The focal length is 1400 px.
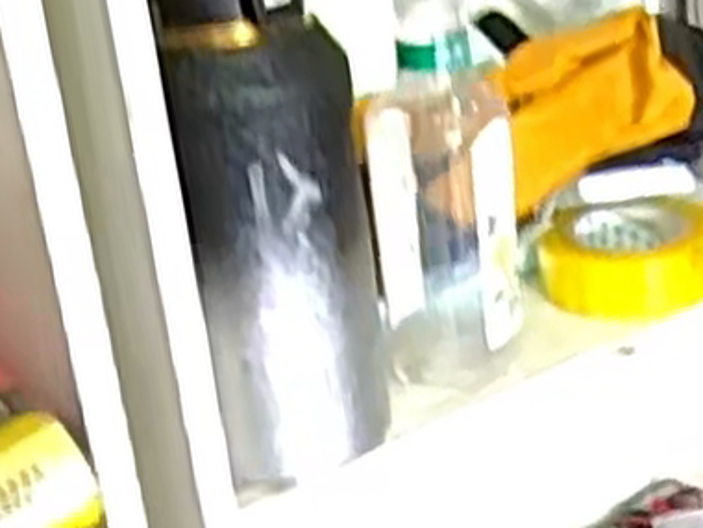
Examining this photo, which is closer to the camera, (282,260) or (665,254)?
(282,260)

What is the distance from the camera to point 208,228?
27.93 inches

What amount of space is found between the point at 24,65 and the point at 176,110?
0.283 feet

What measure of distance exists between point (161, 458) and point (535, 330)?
31.2 centimetres

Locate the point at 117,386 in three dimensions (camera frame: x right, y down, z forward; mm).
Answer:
(-113, 60, 688)

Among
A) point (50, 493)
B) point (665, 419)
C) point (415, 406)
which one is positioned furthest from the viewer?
point (665, 419)

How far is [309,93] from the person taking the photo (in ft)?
2.33

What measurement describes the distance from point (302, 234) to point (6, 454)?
0.19m

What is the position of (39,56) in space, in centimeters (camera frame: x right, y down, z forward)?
(-13.5, -9.0, 62.4)

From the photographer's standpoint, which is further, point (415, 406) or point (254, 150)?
point (415, 406)

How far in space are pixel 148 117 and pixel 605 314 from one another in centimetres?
40.3

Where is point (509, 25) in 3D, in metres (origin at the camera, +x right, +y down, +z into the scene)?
(0.132, -0.198, 1.159)

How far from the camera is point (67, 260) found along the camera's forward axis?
65.6 centimetres

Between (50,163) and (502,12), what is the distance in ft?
2.01

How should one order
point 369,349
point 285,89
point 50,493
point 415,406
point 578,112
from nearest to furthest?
point 50,493
point 285,89
point 369,349
point 415,406
point 578,112

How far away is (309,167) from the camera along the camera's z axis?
0.72m

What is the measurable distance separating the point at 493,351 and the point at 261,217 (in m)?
0.21

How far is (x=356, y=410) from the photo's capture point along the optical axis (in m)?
0.80

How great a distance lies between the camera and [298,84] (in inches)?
27.75

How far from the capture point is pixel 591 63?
3.368ft

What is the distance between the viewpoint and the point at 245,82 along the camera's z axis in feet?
2.28

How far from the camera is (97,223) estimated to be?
27.36 inches
